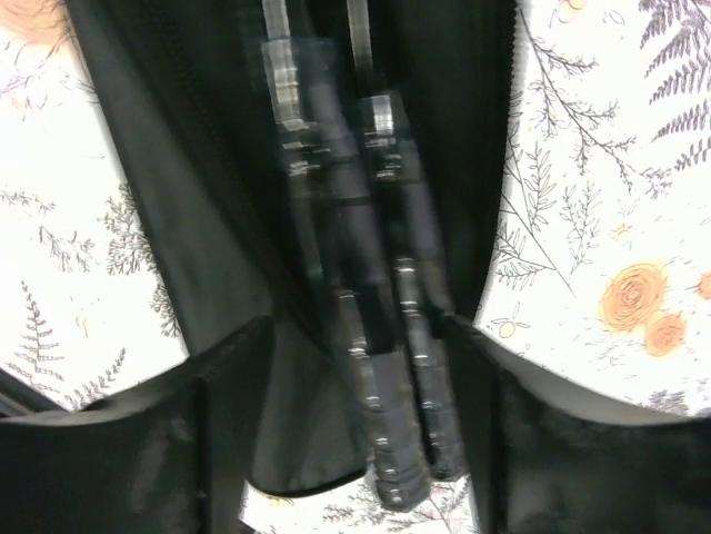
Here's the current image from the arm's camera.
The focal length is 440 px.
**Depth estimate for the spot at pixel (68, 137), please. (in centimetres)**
15

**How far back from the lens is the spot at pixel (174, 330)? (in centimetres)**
18

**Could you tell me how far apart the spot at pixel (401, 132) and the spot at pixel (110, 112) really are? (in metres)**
0.10

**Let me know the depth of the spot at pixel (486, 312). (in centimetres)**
22

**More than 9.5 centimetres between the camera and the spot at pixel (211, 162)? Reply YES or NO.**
YES

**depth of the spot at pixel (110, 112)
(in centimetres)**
15

